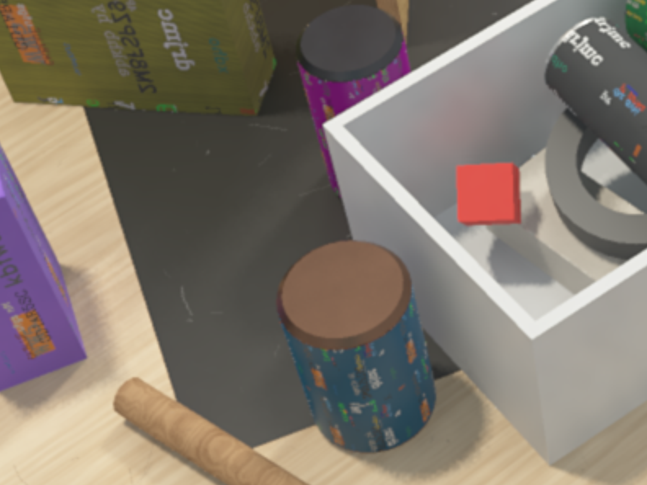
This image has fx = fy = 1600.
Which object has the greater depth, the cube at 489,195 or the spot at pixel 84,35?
the spot at pixel 84,35

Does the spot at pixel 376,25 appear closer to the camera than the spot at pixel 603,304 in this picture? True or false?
false

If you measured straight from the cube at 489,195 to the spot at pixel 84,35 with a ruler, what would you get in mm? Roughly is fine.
323 millimetres

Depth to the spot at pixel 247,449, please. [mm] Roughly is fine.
905 millimetres

